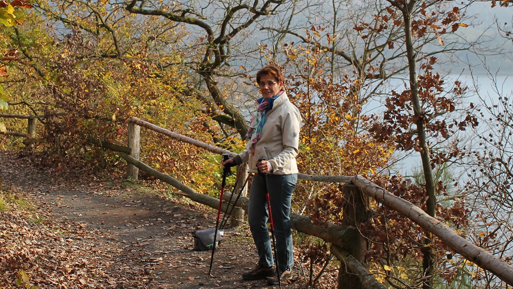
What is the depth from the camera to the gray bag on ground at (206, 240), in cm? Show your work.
Edges: (191, 233), (223, 233)
Physical span across the view: about 30.8 cm
Span in the image = 223 - 191 = 32 px
Focal length: about 590 px
Depth = focal length * physical span / span in the image = 590 * 30.8 / 32 = 567.9 cm
